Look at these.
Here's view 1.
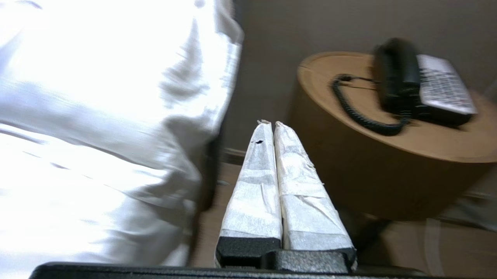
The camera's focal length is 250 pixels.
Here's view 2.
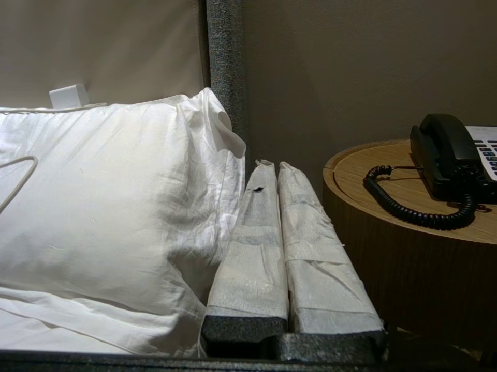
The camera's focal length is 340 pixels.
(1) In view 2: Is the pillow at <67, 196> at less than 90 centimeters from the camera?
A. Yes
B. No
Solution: A
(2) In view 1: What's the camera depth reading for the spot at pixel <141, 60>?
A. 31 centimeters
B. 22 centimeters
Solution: A
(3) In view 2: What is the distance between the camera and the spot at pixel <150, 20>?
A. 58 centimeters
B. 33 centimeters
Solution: A
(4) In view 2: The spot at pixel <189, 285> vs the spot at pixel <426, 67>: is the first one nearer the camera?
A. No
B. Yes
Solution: B
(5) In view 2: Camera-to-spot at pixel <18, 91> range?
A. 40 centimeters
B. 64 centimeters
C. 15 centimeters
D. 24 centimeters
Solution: B
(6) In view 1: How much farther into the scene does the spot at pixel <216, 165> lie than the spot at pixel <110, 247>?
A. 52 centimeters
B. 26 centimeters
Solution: A
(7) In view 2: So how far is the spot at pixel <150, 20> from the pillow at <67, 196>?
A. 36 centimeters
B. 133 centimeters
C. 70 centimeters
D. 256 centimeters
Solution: A
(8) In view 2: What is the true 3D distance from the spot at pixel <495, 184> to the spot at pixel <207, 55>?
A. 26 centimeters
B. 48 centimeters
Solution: B
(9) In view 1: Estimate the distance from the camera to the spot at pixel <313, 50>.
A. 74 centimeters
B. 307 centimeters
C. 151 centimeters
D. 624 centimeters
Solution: A
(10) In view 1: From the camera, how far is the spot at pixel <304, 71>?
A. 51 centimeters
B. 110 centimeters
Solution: A
